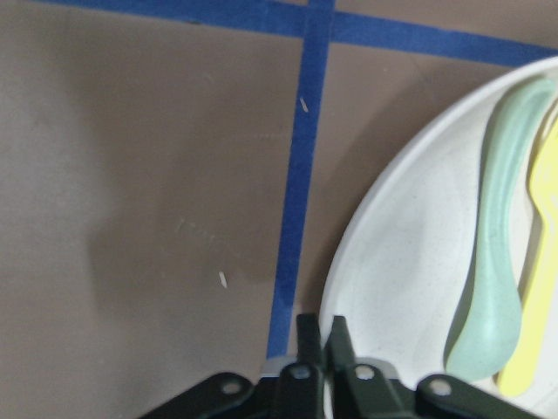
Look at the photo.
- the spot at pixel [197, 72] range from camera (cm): 14
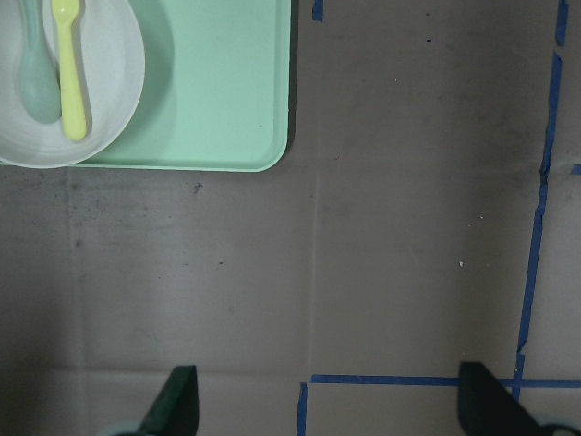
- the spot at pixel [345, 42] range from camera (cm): 41
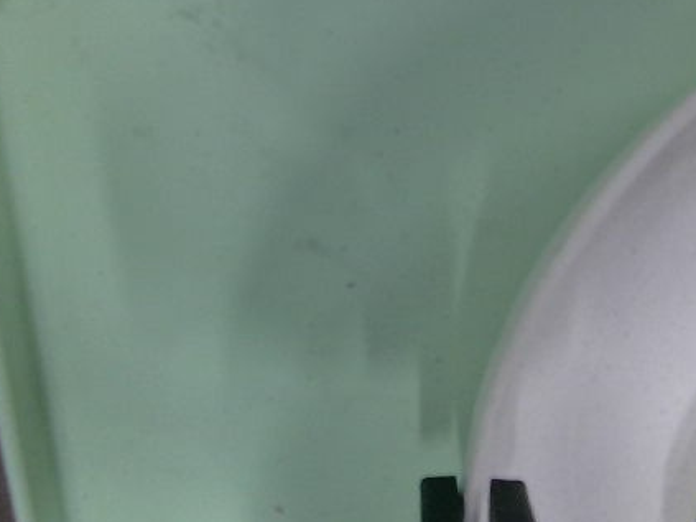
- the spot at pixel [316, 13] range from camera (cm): 14
